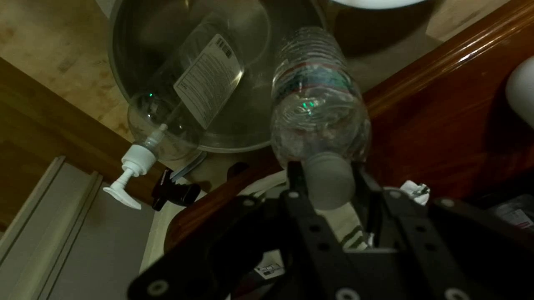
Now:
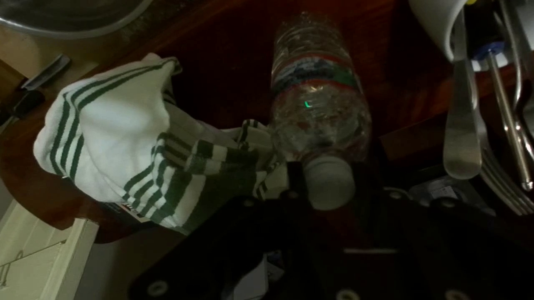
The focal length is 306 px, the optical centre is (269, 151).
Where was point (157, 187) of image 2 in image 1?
hidden
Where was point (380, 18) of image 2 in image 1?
[480, 110]
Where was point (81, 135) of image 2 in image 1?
hidden
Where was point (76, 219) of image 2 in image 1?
hidden
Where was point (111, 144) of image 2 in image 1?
hidden
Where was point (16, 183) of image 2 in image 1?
hidden
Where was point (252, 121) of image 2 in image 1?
hidden
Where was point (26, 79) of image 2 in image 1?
[172, 171]
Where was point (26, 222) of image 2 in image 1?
hidden
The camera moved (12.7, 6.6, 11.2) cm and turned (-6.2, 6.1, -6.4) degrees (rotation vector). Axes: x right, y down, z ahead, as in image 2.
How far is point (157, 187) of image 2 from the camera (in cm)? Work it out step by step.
Same point in image 1: hidden, so can't triangulate
Depth by eye ≈ 24.4 cm
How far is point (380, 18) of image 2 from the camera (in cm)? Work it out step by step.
Same point in image 1: (480, 110)
Lens distortion: small
With the camera's turn undone = (480, 110) rotated by (6.2, -6.1, 6.4) degrees = (443, 101)
Disparity in y = 101 - 18 = 83 px
Pixels from centre = 101 - 151 = -50 px
Depth = (focal length × move down - pixels from centre × move ahead) / disparity = (306 × 6.6 - (-50) × 11.2) / 83 = (2019.6 - (-560)) / 83 = 2579.6 / 83 = 31.1 cm
